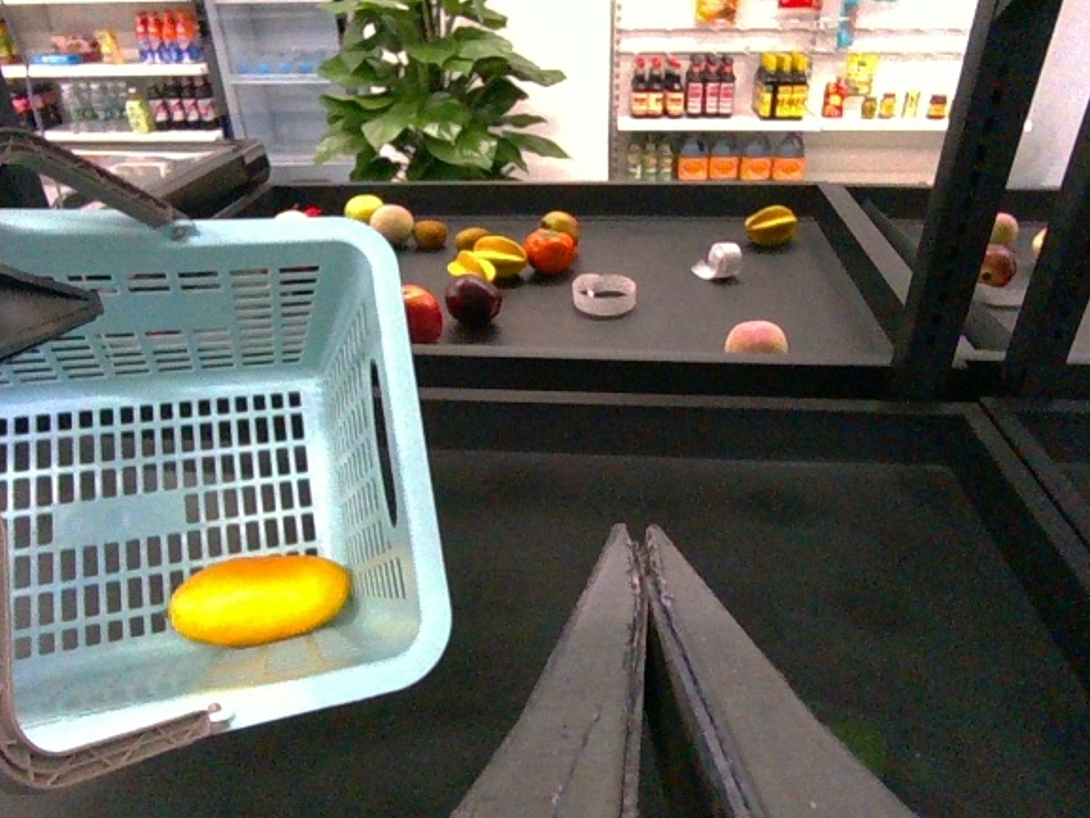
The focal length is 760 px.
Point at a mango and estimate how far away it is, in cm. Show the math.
Location: (259, 597)
Edge pixels: (166, 610), (352, 590)
Apparent size = sqrt((352 - 166)^2 + (610 - 590)^2) = 187 px
Real size ≈ 12.5 cm
Depth = focal length * real size / apparent size = 760 * 12.5 / 187 = 50.8 cm
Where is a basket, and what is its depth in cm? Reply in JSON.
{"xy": [395, 533], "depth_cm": 46.0}
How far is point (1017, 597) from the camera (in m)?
0.661
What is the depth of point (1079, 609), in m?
0.601
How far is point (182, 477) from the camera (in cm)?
58.0
